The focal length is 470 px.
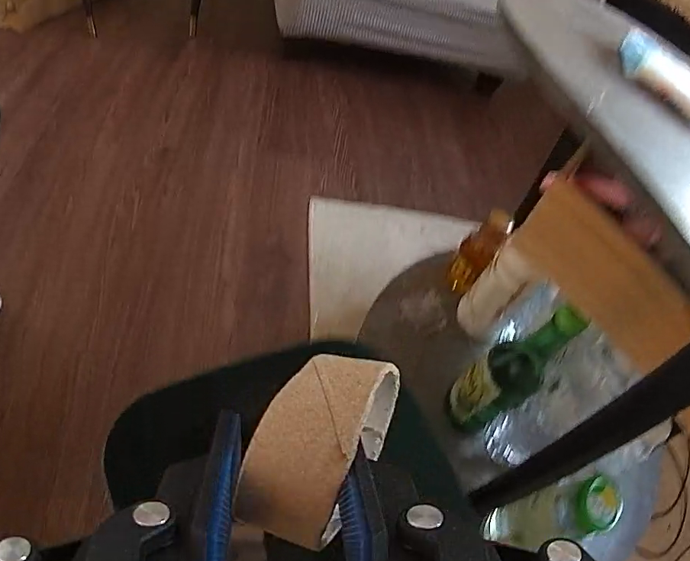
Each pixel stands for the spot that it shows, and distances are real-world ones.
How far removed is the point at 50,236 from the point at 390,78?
911mm

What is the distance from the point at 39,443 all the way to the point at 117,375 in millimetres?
145

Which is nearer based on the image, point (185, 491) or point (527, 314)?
point (185, 491)

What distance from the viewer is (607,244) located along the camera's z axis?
299 mm

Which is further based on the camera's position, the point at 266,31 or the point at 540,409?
the point at 266,31

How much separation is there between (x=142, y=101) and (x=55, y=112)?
0.664ft

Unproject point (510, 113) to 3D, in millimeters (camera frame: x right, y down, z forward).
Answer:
(478, -473, 1222)

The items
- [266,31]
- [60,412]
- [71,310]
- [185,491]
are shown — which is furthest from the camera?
[266,31]

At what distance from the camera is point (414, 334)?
0.549 metres

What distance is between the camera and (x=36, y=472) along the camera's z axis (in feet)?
1.512

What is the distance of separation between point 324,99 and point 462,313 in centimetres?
68.0

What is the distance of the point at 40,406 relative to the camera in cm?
51.1

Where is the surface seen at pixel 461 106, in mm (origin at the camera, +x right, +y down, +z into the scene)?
(318, -462, 1170)

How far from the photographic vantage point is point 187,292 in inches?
26.21

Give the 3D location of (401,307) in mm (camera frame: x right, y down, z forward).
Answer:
(69, 33, 568)

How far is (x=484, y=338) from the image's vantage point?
560mm

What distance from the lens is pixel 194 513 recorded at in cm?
7.5

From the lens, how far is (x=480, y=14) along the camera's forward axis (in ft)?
3.168

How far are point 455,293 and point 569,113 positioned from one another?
1.446ft

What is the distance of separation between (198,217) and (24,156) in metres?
0.416

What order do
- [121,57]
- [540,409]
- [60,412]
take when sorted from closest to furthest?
1. [540,409]
2. [60,412]
3. [121,57]

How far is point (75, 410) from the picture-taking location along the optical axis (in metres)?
0.523

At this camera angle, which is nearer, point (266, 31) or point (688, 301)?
point (688, 301)
